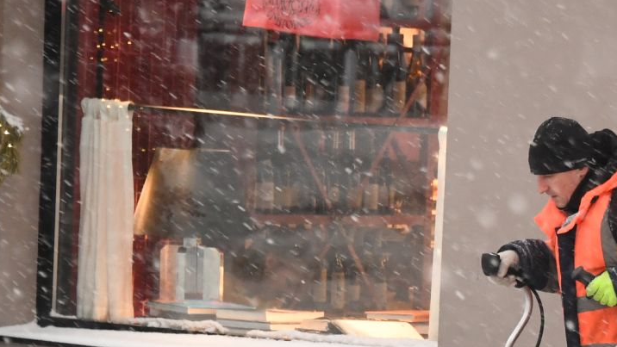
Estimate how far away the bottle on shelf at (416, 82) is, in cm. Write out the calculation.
Edges: (416, 45), (416, 118)
Physical span ≈ 37.7 cm
Span in the image = 118 - 45 = 73 px
Focal length ≈ 3260 px
Depth = focal length × physical span / span in the image = 3260 × 37.7 / 73 = 1683.6 cm
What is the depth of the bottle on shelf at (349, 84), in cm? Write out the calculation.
Edges: (349, 47), (346, 114)
Physical span ≈ 35.2 cm
Span in the image = √((349 - 346)² + (114 - 47)²) = 67 px
Depth = focal length × physical span / span in the image = 3260 × 35.2 / 67 = 1712.7 cm
